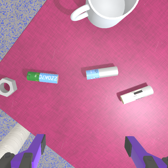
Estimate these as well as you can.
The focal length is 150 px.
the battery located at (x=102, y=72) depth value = 33cm.
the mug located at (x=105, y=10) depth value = 33cm.
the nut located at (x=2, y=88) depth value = 34cm.
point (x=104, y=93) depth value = 36cm.
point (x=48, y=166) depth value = 130cm.
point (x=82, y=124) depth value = 38cm.
